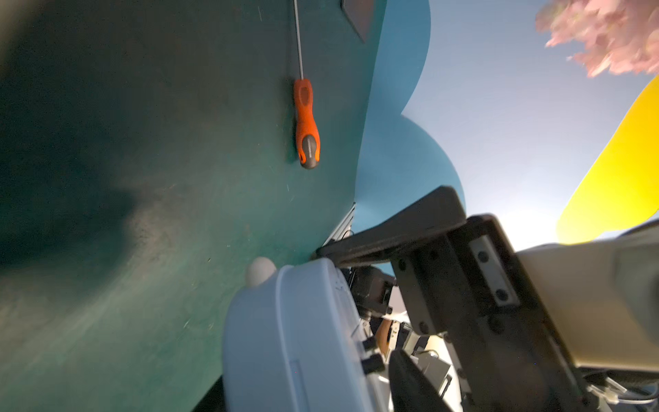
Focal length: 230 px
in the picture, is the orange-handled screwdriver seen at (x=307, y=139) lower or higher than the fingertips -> Higher
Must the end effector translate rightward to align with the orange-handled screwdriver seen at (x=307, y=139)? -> No
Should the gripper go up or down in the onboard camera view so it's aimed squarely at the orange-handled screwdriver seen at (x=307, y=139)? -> Up
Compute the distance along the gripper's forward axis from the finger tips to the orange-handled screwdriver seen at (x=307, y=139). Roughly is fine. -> 19 centimeters
